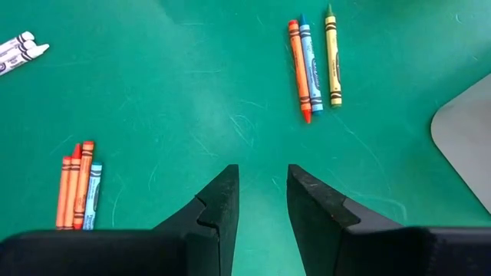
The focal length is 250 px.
[request] Relative to where the hand is now, is the orange-blue-olive trio near (311,57) left or right?
[reply] right
[request] From the wrist camera's point of view, how high or low is the orange-blue-olive trio near (311,57) relative to the gripper's aim?
[reply] up: 4.4cm
[request] From the fingertips, how far forward (along the gripper axis) is the orange-blue-olive trio near (311,57)?
[reply] approximately 13.2cm
